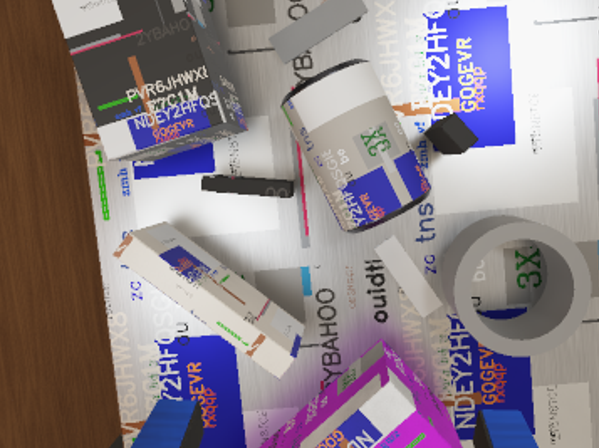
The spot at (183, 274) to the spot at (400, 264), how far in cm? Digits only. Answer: 17.1
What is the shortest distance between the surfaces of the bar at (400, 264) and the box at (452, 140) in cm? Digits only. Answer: 7.7
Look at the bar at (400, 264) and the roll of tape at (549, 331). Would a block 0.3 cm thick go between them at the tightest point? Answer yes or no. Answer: Yes.
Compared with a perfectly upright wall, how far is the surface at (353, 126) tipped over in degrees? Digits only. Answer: 85
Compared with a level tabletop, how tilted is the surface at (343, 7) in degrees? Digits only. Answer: 0
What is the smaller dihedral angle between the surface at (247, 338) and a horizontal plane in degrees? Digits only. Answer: 0
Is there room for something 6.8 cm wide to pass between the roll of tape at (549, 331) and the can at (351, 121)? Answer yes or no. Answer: No.
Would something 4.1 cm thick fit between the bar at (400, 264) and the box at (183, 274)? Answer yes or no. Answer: Yes.
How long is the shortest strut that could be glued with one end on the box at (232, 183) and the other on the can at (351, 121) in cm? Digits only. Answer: 1.9
